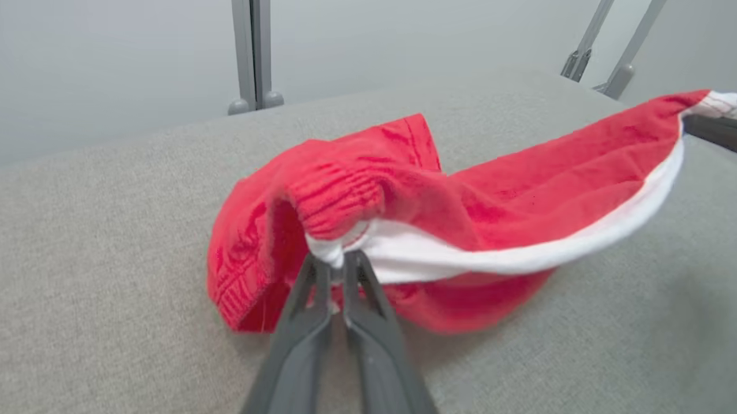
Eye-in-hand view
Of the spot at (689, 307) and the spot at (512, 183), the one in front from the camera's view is the spot at (512, 183).
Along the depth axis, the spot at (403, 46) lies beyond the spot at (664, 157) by 0.624 meters.
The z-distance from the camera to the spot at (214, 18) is 0.584 meters.
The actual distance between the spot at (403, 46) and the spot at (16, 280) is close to 0.782 meters.
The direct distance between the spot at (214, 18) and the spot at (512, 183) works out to 0.544 meters.
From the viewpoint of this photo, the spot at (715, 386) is 0.244 meters away.
